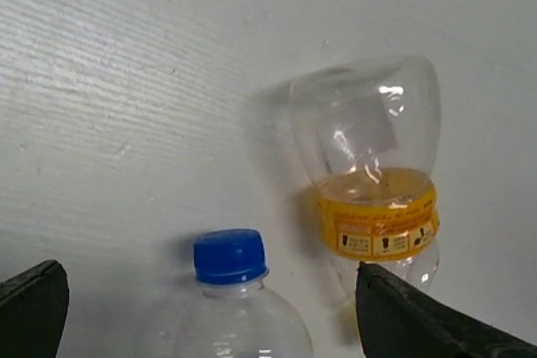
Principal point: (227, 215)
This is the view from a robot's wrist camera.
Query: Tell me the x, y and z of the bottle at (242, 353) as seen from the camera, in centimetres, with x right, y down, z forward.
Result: (0.6, 5.7, 21.5)
